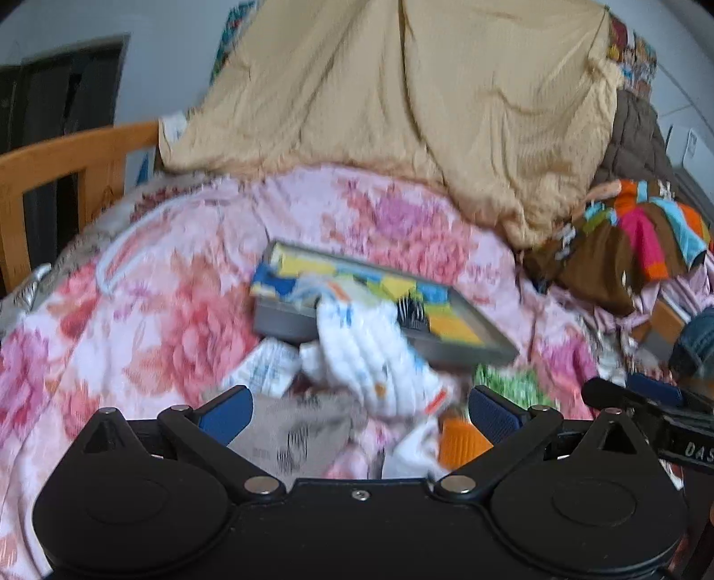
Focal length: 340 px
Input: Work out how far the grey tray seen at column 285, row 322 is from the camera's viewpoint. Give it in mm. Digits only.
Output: 342
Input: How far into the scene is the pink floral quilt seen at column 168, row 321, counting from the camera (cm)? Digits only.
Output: 26.6
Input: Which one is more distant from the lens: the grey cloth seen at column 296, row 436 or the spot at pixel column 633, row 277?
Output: spot at pixel column 633, row 277
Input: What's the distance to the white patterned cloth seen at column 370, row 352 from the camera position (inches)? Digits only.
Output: 11.6
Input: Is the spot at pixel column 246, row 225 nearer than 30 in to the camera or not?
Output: yes
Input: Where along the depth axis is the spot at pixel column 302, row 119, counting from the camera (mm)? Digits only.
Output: 781
